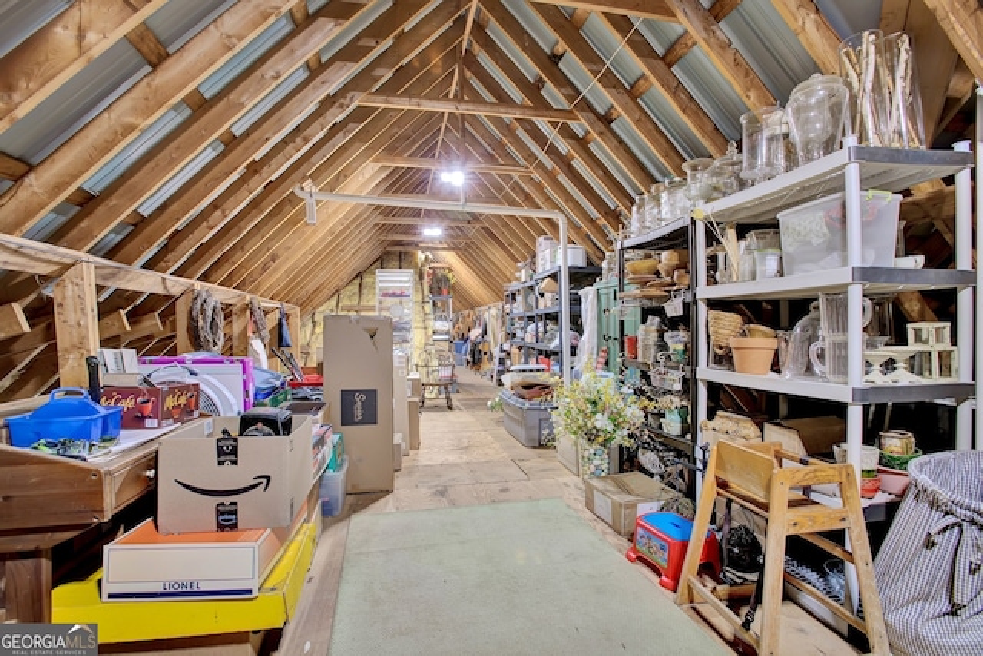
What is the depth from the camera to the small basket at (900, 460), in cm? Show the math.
Edge pixels: (879, 454), (920, 454)
Real size across the line of sight ≈ 18.3 cm
Size in the image = 920 - 879 = 41 px
Focal length ≈ 450 px
Distance from the camera = focal length · real size / size in the image = 450 · 18.3 / 41 = 200.9 cm
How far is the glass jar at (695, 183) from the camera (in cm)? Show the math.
Edge pixels: (702, 157), (690, 208)
Real size across the line of sight ≈ 33.9 cm
Size in the image = √((702 - 690)² + (208 - 157)²) = 52 px
Distance from the camera = focal length · real size / size in the image = 450 · 33.9 / 52 = 293.4 cm
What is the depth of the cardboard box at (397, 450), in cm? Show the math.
Edge pixels: (398, 433), (398, 471)
Real size across the line of sight ≈ 34.1 cm
Size in the image = 471 - 433 = 38 px
Distance from the camera = focal length · real size / size in the image = 450 · 34.1 / 38 = 403.8 cm
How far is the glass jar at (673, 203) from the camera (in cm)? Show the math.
Edge pixels: (675, 177), (675, 220)
Real size across the line of sight ≈ 31.2 cm
Size in the image = 220 - 177 = 43 px
Distance from the camera = focal length · real size / size in the image = 450 · 31.2 / 43 = 326.5 cm
